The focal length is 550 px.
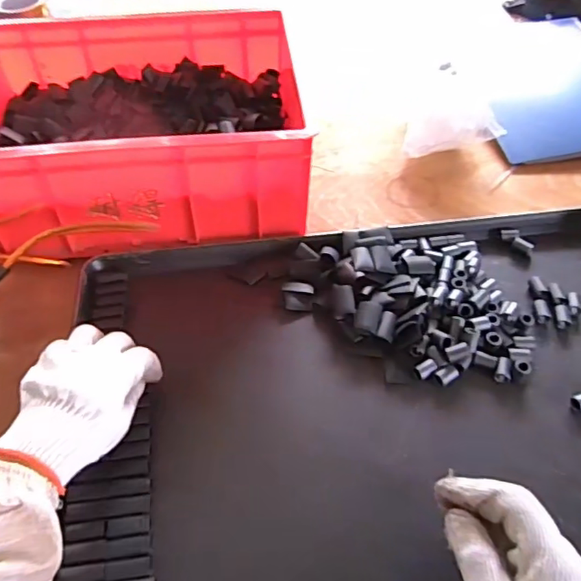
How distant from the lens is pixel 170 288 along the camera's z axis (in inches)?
22.85

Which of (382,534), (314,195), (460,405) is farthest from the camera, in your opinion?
(314,195)

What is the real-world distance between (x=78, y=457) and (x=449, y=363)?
328mm

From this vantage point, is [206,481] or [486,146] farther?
[486,146]

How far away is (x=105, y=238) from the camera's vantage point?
592 mm

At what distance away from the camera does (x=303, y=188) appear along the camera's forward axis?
56.7 cm

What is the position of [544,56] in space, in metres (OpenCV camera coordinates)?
(0.407, -0.376, 0.894)

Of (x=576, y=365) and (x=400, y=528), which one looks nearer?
(x=400, y=528)

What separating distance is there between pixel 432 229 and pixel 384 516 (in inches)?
12.69

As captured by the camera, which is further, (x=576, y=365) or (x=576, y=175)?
(x=576, y=175)

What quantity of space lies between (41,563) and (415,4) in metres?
1.083

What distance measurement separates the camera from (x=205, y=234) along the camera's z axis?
60.1cm

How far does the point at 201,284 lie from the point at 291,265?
10.0 centimetres

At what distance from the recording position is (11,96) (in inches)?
27.61

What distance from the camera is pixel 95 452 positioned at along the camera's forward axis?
397 mm

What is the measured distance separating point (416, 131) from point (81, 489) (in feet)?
1.852

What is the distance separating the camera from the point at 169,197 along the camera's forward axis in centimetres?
56.1

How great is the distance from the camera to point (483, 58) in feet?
2.931

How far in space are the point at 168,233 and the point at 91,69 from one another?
28.6cm

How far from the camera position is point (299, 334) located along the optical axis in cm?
54.9

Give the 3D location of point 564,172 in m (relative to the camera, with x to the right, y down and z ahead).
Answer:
(0.353, -0.152, 0.721)

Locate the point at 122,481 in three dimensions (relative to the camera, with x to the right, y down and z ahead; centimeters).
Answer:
(-13.6, 15.4, 43.5)

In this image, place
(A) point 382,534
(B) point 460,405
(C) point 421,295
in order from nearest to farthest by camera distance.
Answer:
1. (A) point 382,534
2. (B) point 460,405
3. (C) point 421,295
